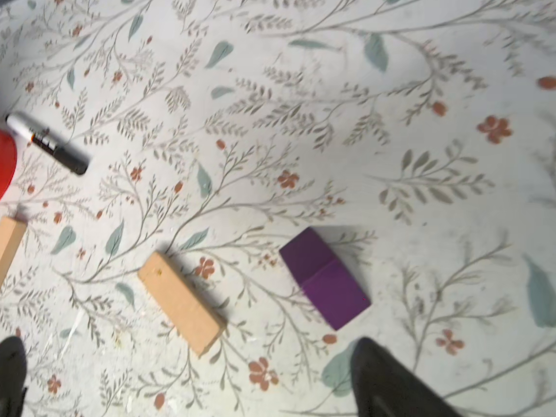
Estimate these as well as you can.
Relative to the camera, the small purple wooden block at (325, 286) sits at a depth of 21.9 cm.
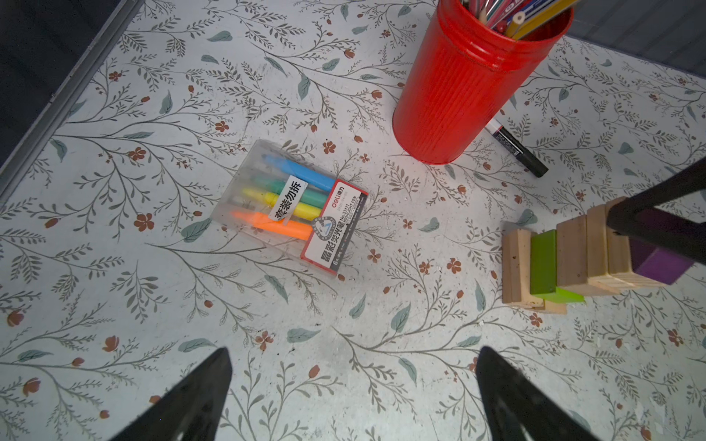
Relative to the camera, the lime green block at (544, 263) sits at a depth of 24.8 cm.
